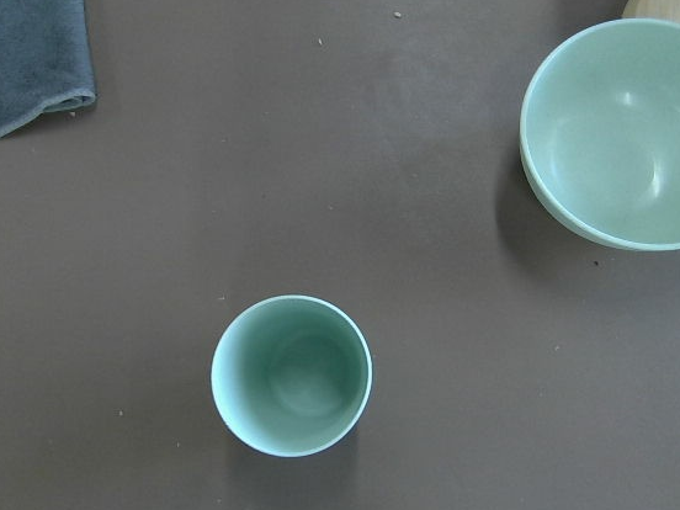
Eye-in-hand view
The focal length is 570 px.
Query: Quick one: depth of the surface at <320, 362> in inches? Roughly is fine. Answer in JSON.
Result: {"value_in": 14}
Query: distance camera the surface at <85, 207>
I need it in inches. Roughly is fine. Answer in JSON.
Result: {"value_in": 15}
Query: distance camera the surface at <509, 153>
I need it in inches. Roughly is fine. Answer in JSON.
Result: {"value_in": 15}
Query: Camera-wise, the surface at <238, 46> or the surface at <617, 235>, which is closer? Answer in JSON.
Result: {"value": "surface at <617, 235>"}
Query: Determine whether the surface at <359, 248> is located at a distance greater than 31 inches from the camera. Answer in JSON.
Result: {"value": false}
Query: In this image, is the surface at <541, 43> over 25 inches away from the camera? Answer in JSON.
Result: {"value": false}
